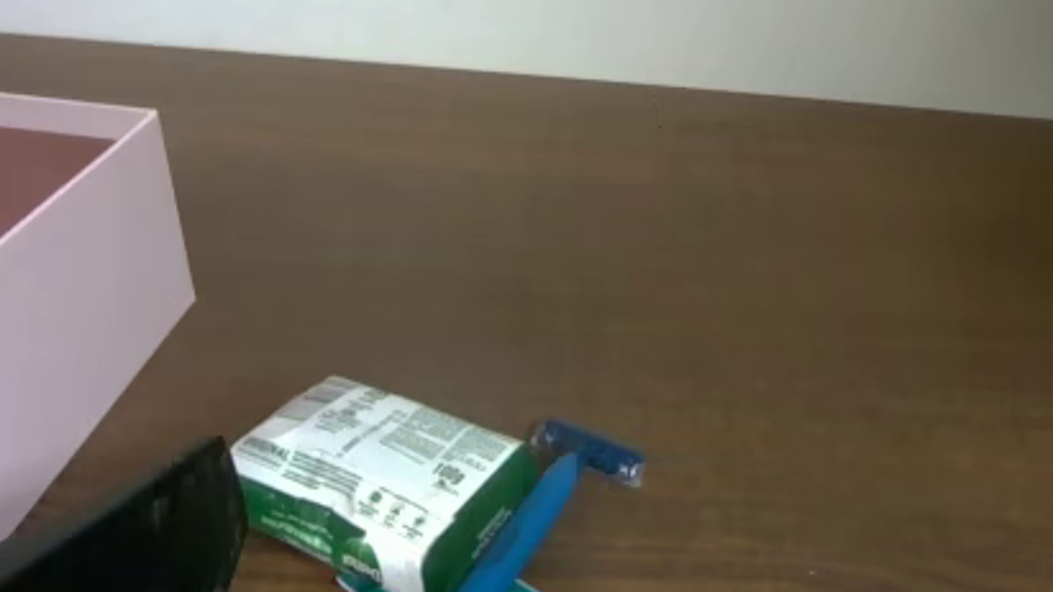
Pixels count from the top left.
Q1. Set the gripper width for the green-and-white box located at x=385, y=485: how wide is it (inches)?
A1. Approximately 2.1 inches.

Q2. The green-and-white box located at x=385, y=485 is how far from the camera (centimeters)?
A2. The green-and-white box located at x=385, y=485 sits about 24.8 centimeters away.

